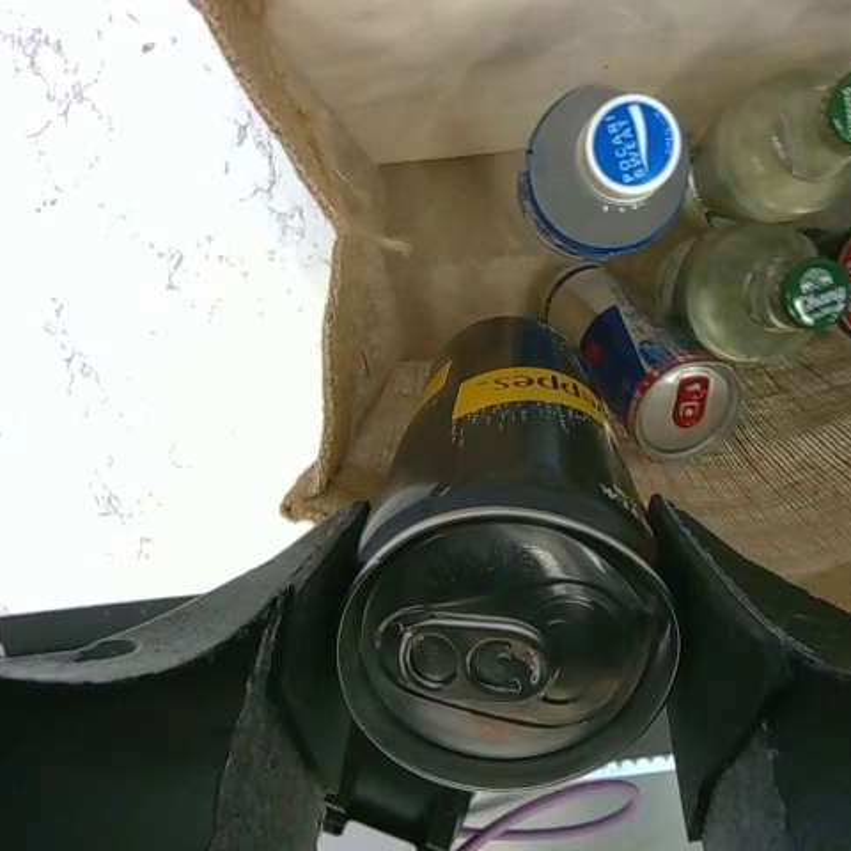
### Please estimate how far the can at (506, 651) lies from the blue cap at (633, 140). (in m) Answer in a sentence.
I get 0.164 m.

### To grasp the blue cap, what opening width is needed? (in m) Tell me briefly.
0.029 m or so.

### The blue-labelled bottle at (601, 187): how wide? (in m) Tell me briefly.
roughly 0.058 m

